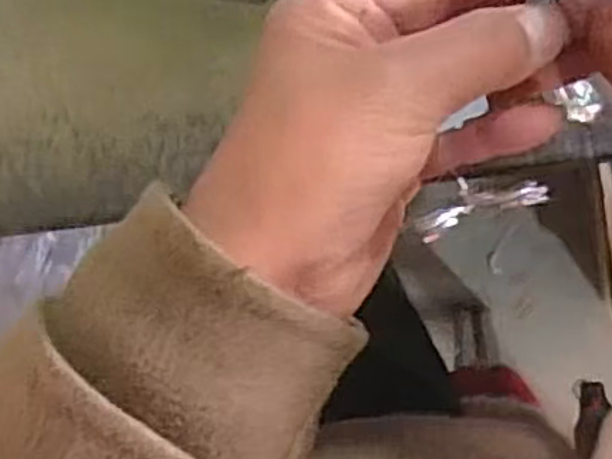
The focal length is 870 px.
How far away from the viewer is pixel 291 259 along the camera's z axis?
0.225 metres

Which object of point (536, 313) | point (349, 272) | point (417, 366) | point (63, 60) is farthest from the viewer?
point (536, 313)

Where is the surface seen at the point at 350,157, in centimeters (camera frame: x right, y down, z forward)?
(1.1, -1.8, 22.2)

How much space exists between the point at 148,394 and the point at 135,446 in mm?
14

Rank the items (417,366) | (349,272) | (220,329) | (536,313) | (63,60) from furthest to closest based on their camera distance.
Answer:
(536,313)
(417,366)
(63,60)
(349,272)
(220,329)

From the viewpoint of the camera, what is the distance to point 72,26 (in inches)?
12.89

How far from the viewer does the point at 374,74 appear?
22.6cm

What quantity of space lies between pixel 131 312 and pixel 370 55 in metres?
0.091

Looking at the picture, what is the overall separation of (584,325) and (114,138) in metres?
0.738

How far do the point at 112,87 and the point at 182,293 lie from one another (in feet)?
0.437

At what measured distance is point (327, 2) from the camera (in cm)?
24.6

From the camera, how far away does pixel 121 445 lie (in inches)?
8.76

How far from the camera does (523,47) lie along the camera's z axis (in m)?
0.239

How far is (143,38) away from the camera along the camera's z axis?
0.324 meters

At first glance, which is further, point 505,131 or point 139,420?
point 505,131

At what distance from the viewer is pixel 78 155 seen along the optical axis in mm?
329

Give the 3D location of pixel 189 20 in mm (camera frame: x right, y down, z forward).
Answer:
(-43, -78, 323)

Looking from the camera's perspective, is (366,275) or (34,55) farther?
(34,55)

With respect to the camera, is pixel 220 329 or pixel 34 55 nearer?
pixel 220 329

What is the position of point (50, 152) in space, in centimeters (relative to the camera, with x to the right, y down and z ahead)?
(-9.7, -2.9, 33.0)

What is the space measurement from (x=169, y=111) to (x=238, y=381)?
13.3 cm

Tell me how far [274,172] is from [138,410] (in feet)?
0.229

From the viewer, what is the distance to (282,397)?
235 mm
